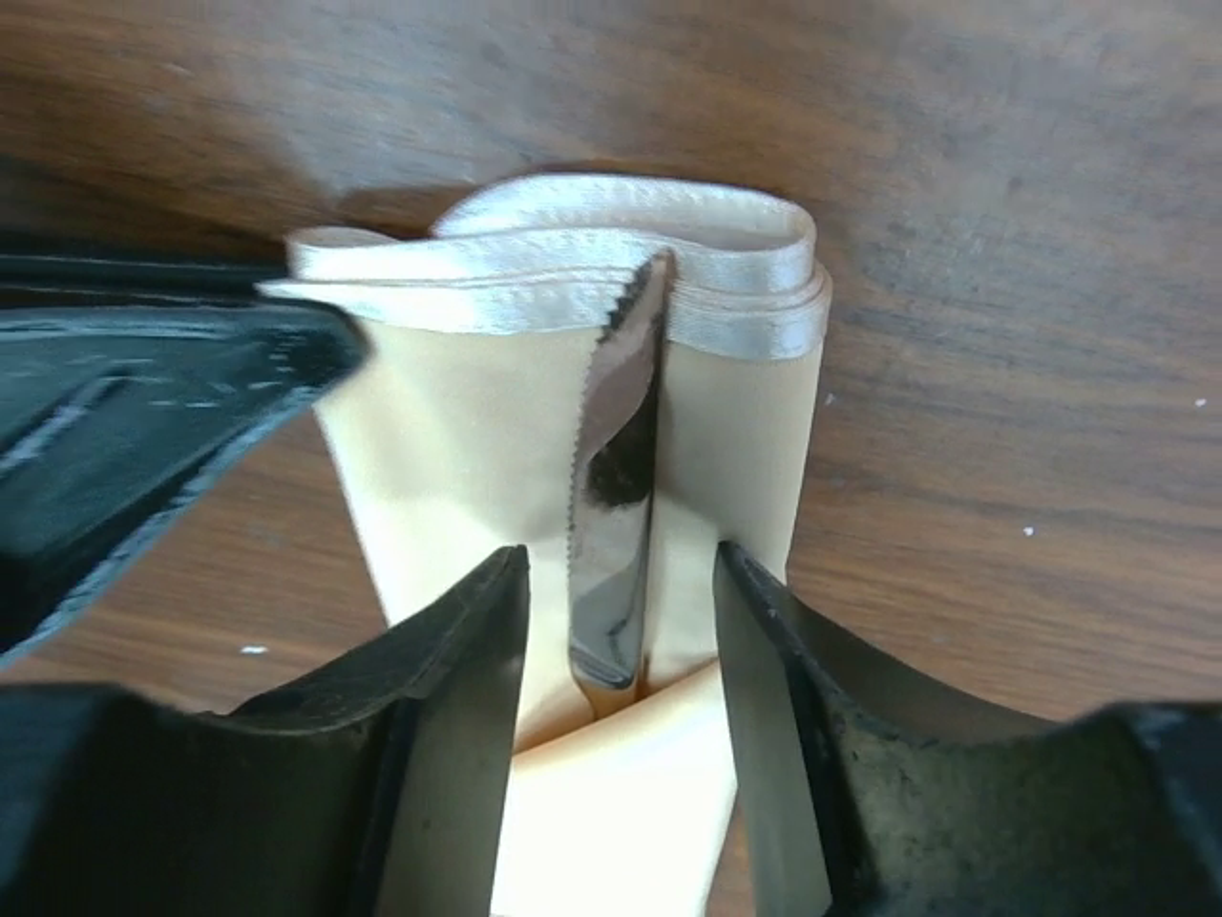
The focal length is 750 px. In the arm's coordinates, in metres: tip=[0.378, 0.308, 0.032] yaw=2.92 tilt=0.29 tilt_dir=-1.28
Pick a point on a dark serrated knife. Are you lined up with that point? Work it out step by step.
Dark serrated knife: pixel (617, 438)
Spot straight below the gripper: (621, 551)
Offset right in the image: about 0.000 m
Offset up in the image: about 0.028 m
Image right, in the arm's axes = (cos(yaw), sin(yaw)) = (cos(2.92), sin(2.92)) = (-0.976, 0.220)
Image up, in the arm's axes = (-sin(yaw), cos(yaw)) = (-0.220, -0.976)
Move = offset right * image right + offset up * image up = 0.000 * (-0.976, 0.220) + 0.028 * (-0.220, -0.976) = (-0.006, -0.027) m
New position = tip + move = (0.378, 0.308) + (-0.006, -0.027) = (0.372, 0.281) m
Length of the move = sqrt((-0.006)^2 + (-0.027)^2) = 0.028 m
Lined up (within 0.02 m)? 0.028 >= 0.02, so no
